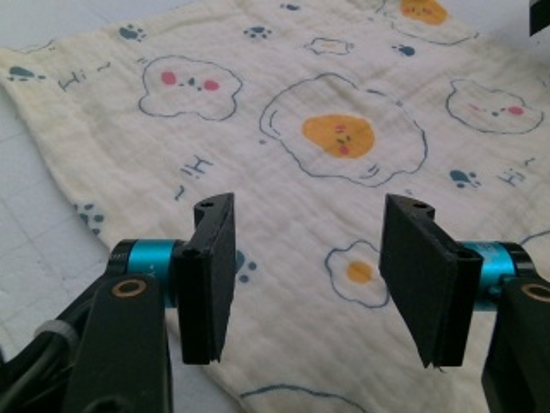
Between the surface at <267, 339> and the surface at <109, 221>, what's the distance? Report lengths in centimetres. 8 centimetres
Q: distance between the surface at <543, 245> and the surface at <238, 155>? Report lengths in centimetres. 14 centimetres
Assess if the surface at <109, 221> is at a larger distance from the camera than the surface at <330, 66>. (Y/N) N
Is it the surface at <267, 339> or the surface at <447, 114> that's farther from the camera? the surface at <447, 114>
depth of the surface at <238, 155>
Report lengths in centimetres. 17 centimetres
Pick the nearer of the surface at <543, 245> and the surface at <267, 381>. the surface at <267, 381>
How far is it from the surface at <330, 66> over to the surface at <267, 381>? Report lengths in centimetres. 18 centimetres
